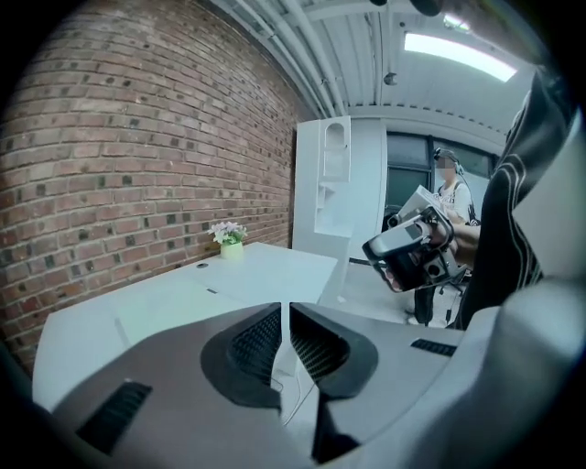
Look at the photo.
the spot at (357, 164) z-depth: 2.12 metres.
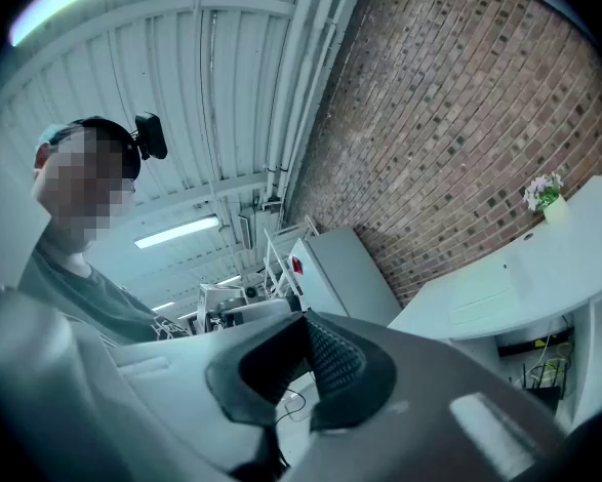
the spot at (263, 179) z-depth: 2.13 metres.
